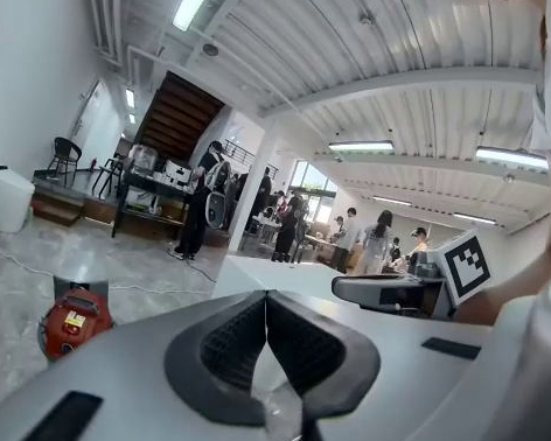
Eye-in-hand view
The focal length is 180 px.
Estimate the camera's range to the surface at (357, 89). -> 1.7 m.
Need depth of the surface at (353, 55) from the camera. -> 1.4 m.
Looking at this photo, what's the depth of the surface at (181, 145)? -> 3.8 m.
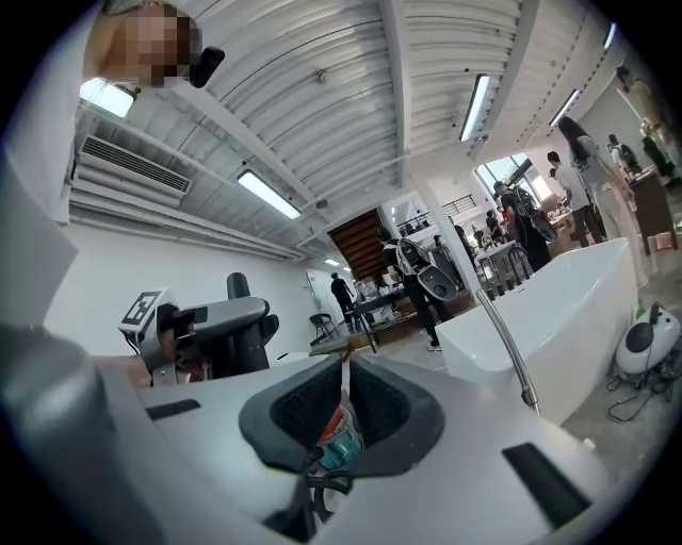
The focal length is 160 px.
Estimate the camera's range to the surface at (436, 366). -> 1.4 m.
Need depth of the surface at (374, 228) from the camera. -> 4.0 m.
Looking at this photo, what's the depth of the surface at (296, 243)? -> 3.9 m.
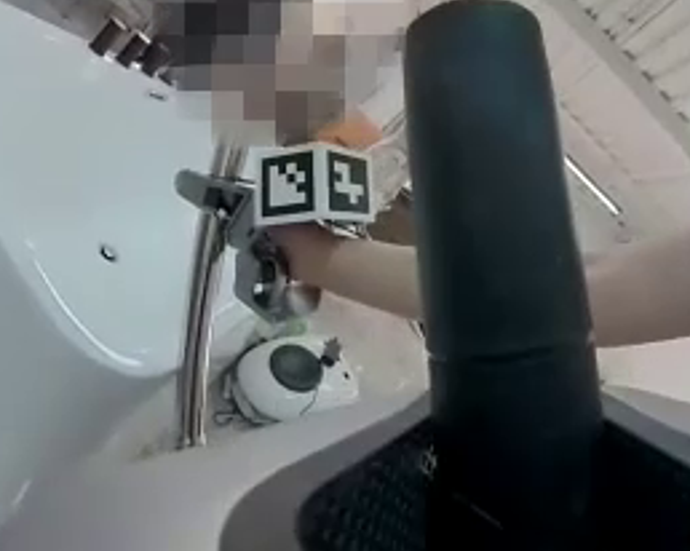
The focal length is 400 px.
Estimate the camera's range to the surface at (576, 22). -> 2.4 m.
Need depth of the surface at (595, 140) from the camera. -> 4.1 m.
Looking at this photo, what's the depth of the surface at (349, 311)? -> 2.7 m.
